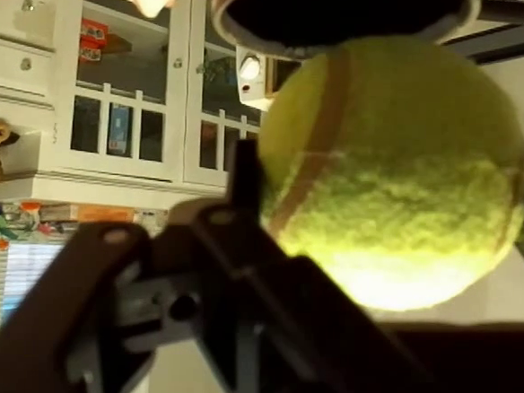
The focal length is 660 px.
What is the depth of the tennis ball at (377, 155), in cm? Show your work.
Real size ≈ 5.9 cm
Endpoints: (282, 87), (509, 250)
Size in the image = √((509 - 282)² + (250 - 87)²) = 279 px
Depth = focal length · real size / size in the image = 660 · 5.9 / 279 = 14.0 cm
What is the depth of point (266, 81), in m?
1.148
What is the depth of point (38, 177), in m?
2.051
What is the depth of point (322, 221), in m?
0.134
